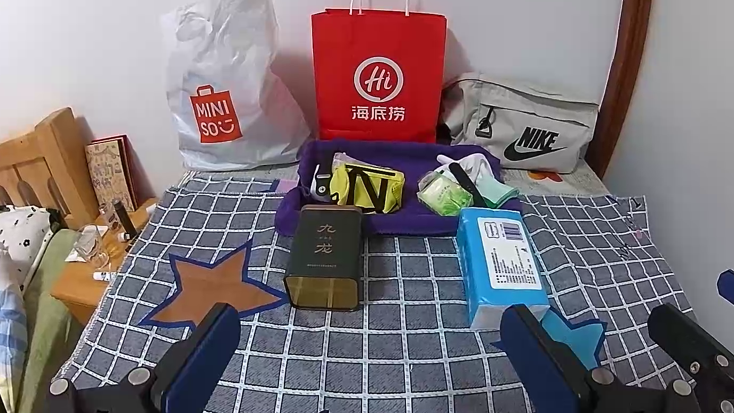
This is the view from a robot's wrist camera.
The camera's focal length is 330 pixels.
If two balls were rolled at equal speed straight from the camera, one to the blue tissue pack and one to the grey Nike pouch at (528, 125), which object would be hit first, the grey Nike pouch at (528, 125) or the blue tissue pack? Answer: the blue tissue pack
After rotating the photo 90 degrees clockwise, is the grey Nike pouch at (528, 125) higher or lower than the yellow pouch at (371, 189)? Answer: lower
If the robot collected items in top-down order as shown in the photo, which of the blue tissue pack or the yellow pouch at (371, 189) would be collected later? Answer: the blue tissue pack
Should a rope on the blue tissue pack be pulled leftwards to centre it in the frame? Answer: yes
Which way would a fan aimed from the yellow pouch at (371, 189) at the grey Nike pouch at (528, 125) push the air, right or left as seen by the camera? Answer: right
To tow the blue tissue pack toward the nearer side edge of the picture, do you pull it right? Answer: yes
